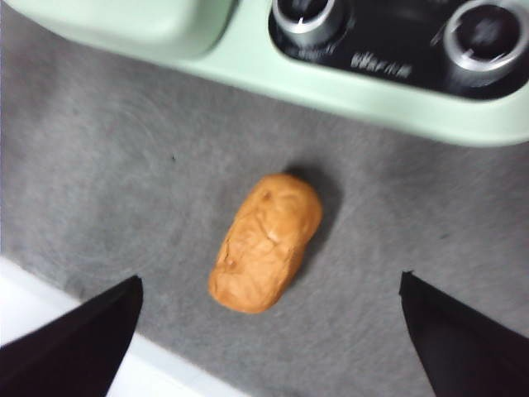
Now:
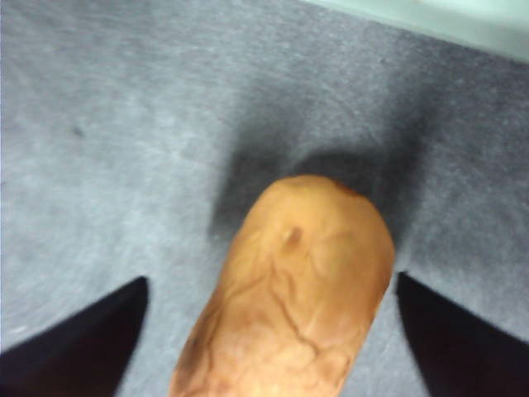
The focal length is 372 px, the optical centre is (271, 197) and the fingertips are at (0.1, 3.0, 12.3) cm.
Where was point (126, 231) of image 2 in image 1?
[192, 211]
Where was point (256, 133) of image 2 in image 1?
[261, 158]
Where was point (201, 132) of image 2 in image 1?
[234, 158]
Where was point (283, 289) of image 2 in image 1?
[261, 216]
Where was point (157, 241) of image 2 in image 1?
[208, 216]
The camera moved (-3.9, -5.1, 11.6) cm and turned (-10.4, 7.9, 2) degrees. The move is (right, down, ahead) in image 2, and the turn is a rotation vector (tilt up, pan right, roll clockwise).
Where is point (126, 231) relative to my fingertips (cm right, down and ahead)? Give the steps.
Same point in image 1: (192, 211)
Lens distortion: small
With the camera's turn undone = (192, 211) rotated by (10.4, -7.9, -2) degrees = (135, 146)
Shift in y = 146 - 231 = -85 px
Pixels from centre = 146 - 197 = -51 px
Depth = (focal length * move down - pixels from centre * move ahead) / shift = (372 * (-5.1) - (-51) * 11.6) / (-85) = (-1897.2 - (-591.6)) / (-85) = -1305.6 / (-85) = 15.4 cm
Right of the camera = (x - centre x) * depth / focal length = (126 - 271) * 15.4 / 372 = -6.0 cm
Down from the camera = (y - centre y) * depth / focal length = (231 - 197) * 15.4 / 372 = 1.4 cm
Offset = (right, down, depth) - fingertips = (-6.0, 1.4, 15.4) - (0.1, 3.0, 12.3) = (-6.1, -1.6, 3.1) cm
Between the fingers? no
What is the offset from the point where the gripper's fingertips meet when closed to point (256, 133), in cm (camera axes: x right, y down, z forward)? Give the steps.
Same point in image 1: (261, 158)
Lens distortion: small
With the camera's turn undone = (261, 158) rotated by (10.4, -7.9, -2) degrees = (205, 88)
Shift in x = 205 - 256 = -51 px
Pixels from centre = 205 - 271 = -66 px
Depth = (focal length * move right - pixels from centre * move ahead) / shift = (372 * (-3.9) - (-66) * 11.6) / (-51) = (-1450.8 - (-765.6)) / (-51) = -685.2 / (-51) = 13.4 cm
Right of the camera = (x - centre x) * depth / focal length = (256 - 271) * 13.4 / 372 = -0.5 cm
Down from the camera = (y - centre y) * depth / focal length = (133 - 197) * 13.4 / 372 = -2.3 cm
Offset = (right, down, depth) - fingertips = (-0.5, -2.3, 13.4) - (0.1, 3.0, 12.3) = (-0.6, -5.3, 1.1) cm
Between the fingers? no
